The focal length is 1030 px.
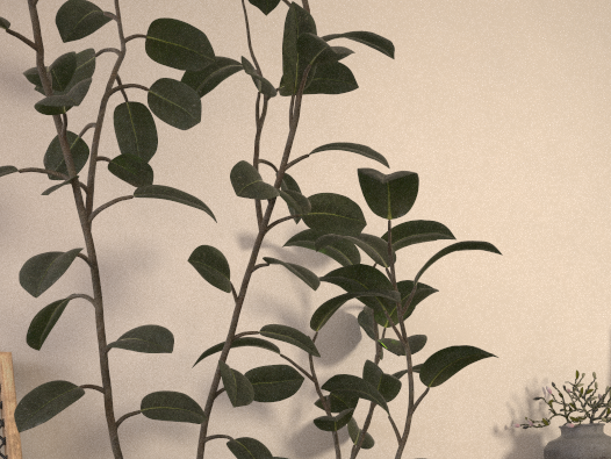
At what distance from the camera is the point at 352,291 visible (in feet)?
7.66

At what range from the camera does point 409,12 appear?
340cm

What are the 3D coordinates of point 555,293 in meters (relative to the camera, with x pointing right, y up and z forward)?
(0.86, -0.22, 3.56)

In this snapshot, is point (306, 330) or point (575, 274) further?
point (575, 274)

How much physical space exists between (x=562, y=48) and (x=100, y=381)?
7.37ft

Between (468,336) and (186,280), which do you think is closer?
(186,280)

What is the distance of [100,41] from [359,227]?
0.92 meters

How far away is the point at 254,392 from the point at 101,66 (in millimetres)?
988

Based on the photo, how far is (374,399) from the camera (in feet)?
7.73

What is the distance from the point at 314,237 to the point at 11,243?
0.82m

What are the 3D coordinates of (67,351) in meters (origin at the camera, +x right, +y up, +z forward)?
(-0.57, -0.29, 2.42)

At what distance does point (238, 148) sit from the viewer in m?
2.87

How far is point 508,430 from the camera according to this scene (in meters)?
3.28

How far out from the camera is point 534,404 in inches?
133

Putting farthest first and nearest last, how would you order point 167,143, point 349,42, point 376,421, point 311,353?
point 349,42, point 376,421, point 167,143, point 311,353

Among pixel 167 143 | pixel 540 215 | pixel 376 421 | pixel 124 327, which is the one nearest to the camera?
pixel 124 327

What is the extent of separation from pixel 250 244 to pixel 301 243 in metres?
0.14

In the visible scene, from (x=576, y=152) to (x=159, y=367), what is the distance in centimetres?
192

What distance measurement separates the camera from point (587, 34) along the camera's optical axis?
3.97m

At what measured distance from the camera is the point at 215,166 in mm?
2806

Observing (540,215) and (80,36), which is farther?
(540,215)

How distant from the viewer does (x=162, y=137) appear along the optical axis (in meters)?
2.72

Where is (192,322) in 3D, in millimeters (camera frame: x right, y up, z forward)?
(-294, -241, 2653)
